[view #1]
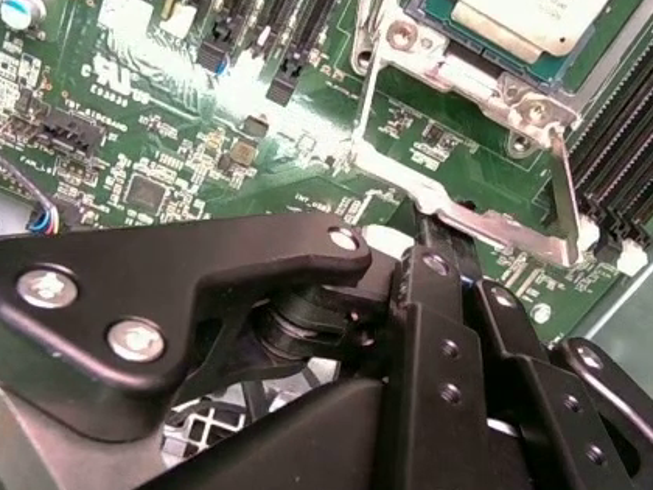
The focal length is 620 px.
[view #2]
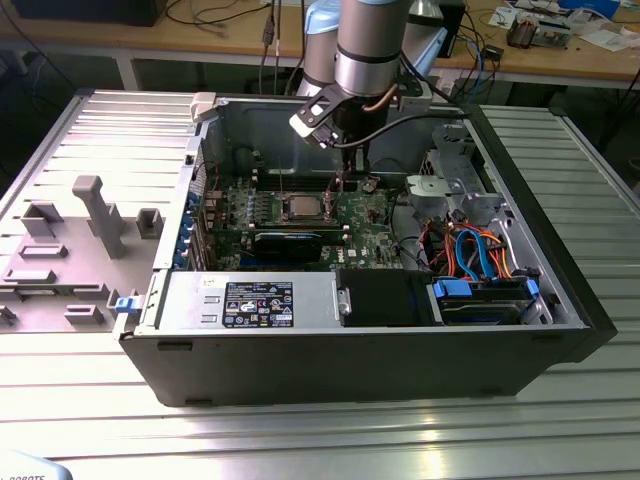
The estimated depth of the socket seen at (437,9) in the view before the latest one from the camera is 6.7 in.
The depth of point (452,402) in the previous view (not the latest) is 3.2 in.
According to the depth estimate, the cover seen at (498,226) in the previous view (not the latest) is 6.2 in from the camera.
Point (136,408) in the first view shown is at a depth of 2.7 in.
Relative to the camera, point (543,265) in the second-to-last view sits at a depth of 8.5 in.
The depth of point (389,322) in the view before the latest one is 4.3 in.
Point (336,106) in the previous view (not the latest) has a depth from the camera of 7.6 in.
